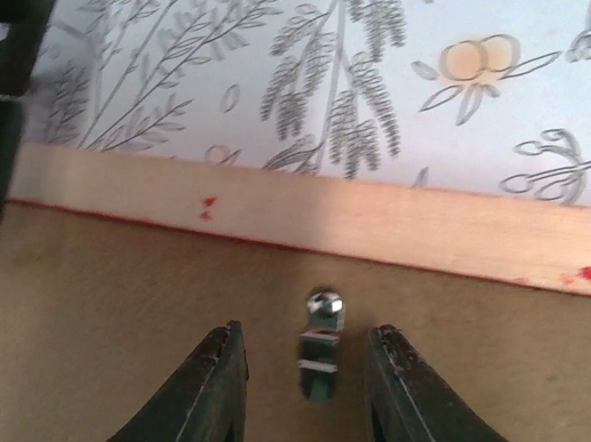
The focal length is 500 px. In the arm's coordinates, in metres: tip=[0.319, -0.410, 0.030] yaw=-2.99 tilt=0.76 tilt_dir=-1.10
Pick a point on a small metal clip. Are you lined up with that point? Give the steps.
Small metal clip: at (324, 303)
Spot straight below the gripper: (314, 351)
Error right in the image ≈ 0.002 m
Error up in the image ≈ 0.010 m
Image right, in the arm's axes = (cos(yaw), sin(yaw)) = (cos(-2.99), sin(-2.99)) = (-0.989, -0.151)
Image up, in the arm's axes = (-sin(yaw), cos(yaw)) = (0.151, -0.989)
Move = error right × image right + error up × image up = 0.002 × (-0.989, -0.151) + 0.010 × (0.151, -0.989) = (0.000, -0.010) m
Goal = tip + move = (0.319, -0.410) + (0.000, -0.010) = (0.319, -0.420) m
Length of the move = √(0.000² + (-0.010)²) = 0.010 m
Lined up (within 0.02 m)? 0.010 < 0.02, so yes
